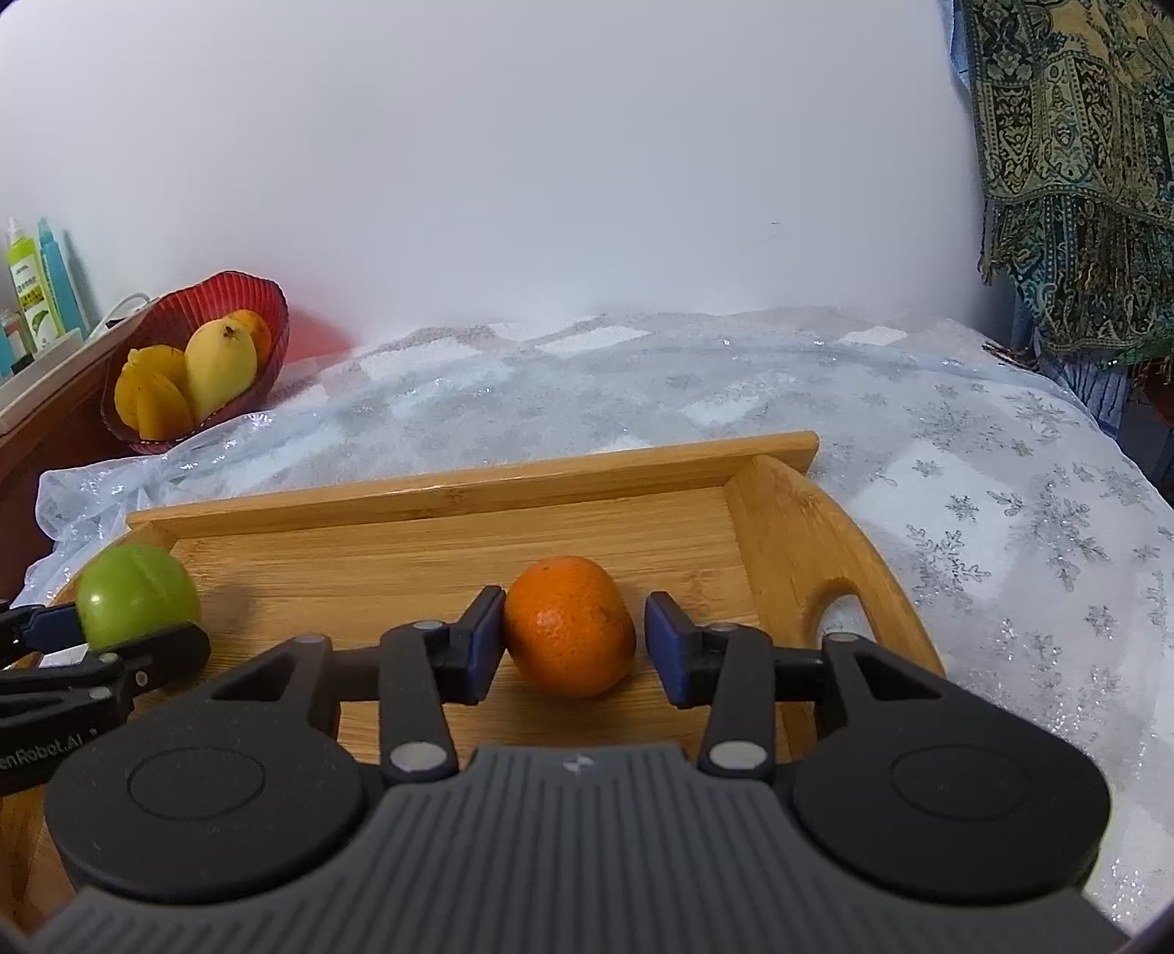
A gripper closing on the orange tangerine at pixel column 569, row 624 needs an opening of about 3.4 cm.
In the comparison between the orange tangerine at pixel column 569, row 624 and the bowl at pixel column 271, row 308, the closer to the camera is the orange tangerine.
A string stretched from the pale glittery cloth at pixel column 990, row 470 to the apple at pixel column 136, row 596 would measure 37.9 cm.
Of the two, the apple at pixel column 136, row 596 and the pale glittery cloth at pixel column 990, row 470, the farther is the pale glittery cloth.
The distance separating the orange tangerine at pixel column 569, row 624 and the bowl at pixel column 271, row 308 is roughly 45.7 cm.
